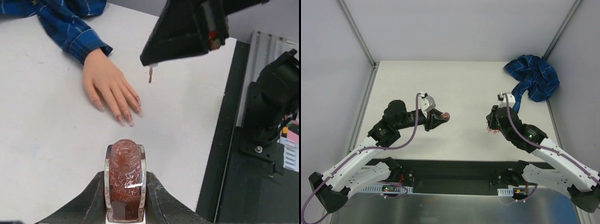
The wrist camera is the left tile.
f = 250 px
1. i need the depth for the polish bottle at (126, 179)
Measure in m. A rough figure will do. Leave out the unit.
0.13
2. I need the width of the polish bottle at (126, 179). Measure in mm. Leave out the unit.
20
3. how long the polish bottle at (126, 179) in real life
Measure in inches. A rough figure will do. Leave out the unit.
2
